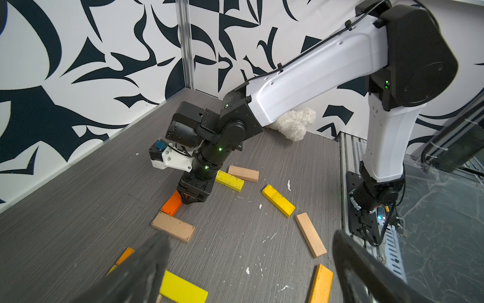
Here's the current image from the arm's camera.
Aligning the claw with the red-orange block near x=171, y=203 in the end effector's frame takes 0.178 m to the left and 0.209 m down.
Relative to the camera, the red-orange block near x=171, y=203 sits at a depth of 0.403 m.
